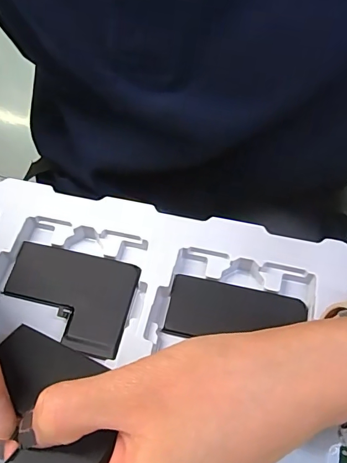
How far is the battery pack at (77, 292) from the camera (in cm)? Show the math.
Edges: (7, 280), (127, 316)
Physical span ≈ 7.5 cm
Span in the image = sqrt((127 - 7)^2 + (316 - 280)^2) = 125 px
Focal length ≈ 430 px
Distance = focal length * physical span / span in the image = 430 * 7.5 / 125 = 25.8 cm
